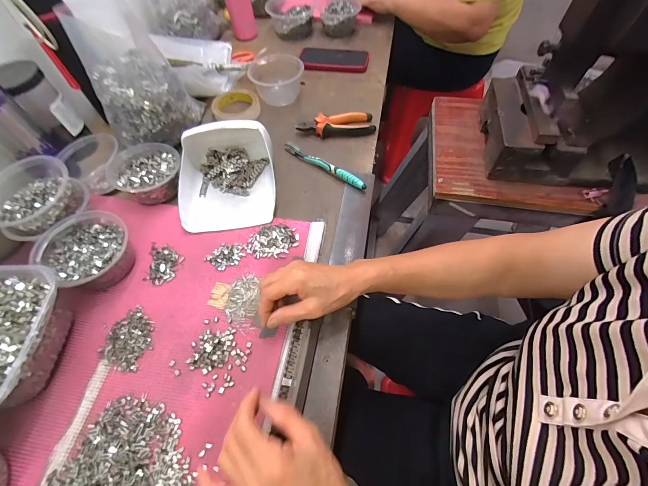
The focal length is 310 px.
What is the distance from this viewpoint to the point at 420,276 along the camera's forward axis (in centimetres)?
38.2

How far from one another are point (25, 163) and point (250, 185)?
0.316m

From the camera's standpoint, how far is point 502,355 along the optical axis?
17.51 inches

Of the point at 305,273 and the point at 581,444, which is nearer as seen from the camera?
the point at 581,444

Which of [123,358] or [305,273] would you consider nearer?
[305,273]

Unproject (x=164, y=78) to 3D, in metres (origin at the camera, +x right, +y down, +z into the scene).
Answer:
(-0.265, -0.274, 0.508)

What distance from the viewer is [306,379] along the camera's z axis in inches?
14.40

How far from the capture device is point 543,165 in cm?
53.4

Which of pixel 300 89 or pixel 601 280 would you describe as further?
pixel 300 89

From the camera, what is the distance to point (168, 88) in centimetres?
51.0

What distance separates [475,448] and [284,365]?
265 millimetres

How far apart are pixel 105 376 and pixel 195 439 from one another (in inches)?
5.64

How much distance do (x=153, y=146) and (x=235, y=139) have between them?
14.1cm

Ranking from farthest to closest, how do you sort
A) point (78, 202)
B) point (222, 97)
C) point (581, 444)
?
point (222, 97)
point (78, 202)
point (581, 444)

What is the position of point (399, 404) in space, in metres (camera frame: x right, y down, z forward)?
(0.137, 0.292, 0.553)

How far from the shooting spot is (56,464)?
33.0cm

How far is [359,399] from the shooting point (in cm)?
56.4

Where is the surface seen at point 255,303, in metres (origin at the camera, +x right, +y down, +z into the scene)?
(-0.095, 0.083, 0.418)

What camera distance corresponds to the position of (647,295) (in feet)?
0.751

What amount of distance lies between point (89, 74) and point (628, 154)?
0.919m

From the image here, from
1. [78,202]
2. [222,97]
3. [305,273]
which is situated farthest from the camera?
[222,97]

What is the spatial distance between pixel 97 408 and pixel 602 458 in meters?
0.482

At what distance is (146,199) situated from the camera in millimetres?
494
